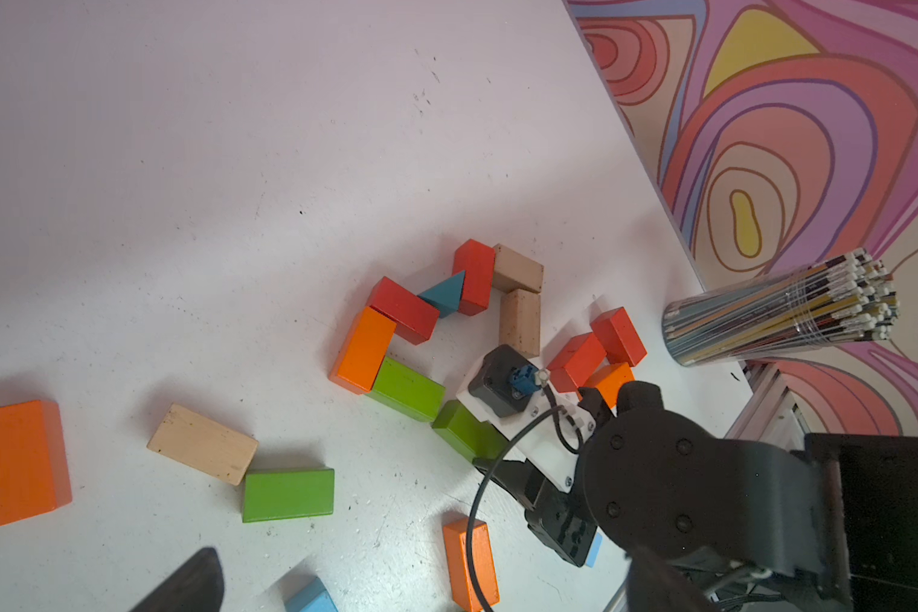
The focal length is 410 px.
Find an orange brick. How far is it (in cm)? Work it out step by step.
Pixel: (23, 464)
Opposite edges: (12, 405), (30, 516)
Span in the image = sqrt((30 - 12)**2 + (516 - 405)**2) = 112 px
Real span ~ 5.8 cm
Distance from the camera = focal length * real span / span in the image = 410 * 5.8 / 112 = 21.2 cm
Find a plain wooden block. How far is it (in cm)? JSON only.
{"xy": [192, 439], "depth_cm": 25.8}
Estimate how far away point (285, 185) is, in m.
0.345
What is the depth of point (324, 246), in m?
0.350
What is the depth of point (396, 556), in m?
0.329
